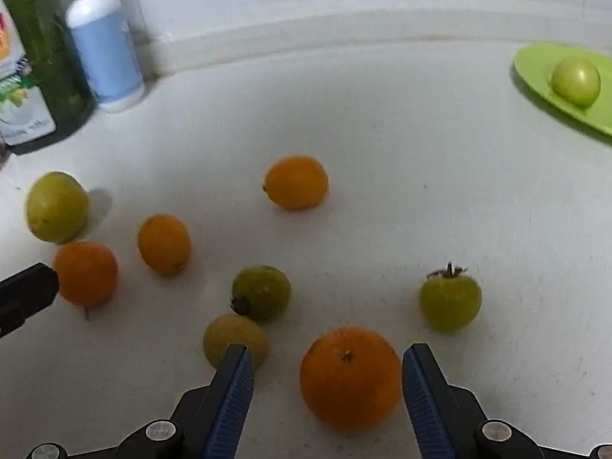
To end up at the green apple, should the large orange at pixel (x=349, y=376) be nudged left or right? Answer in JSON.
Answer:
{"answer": "right"}
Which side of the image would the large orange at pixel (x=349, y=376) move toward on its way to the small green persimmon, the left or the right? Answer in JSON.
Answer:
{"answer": "right"}
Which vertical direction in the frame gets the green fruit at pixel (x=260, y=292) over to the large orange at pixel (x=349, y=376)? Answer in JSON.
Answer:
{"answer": "down"}
